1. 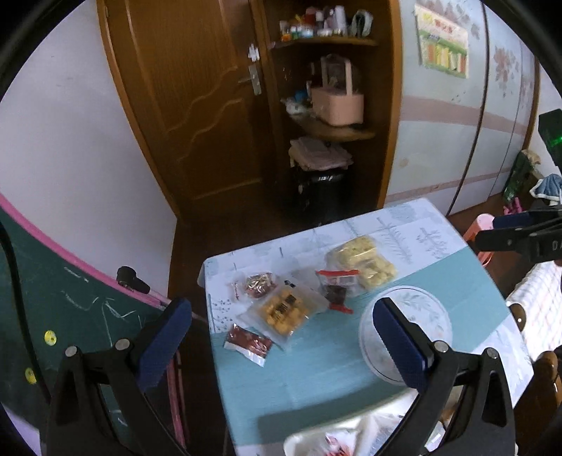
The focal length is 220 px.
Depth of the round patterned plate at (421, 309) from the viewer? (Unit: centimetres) 35.1
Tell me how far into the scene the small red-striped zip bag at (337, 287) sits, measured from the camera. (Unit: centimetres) 40.1
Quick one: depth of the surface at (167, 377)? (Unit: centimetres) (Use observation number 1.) 42.4
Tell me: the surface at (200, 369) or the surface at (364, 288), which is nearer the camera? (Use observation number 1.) surface at (364, 288)
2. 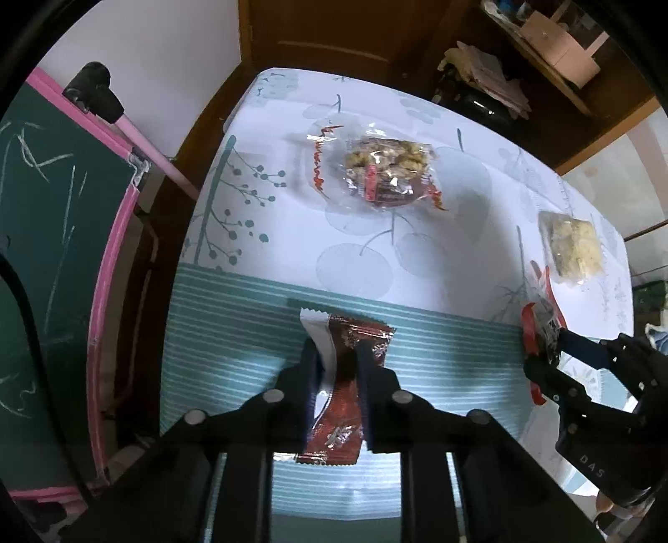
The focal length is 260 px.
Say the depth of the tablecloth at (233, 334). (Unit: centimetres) 12.8
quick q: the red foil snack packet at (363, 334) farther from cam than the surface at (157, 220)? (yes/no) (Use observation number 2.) No
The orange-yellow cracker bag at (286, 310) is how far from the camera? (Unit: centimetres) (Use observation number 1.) 36.0
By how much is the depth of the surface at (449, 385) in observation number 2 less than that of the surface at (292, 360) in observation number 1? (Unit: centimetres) 19.5
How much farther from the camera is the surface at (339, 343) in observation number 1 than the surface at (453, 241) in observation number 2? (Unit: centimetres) 18.5
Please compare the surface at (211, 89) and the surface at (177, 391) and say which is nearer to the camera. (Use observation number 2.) surface at (177, 391)
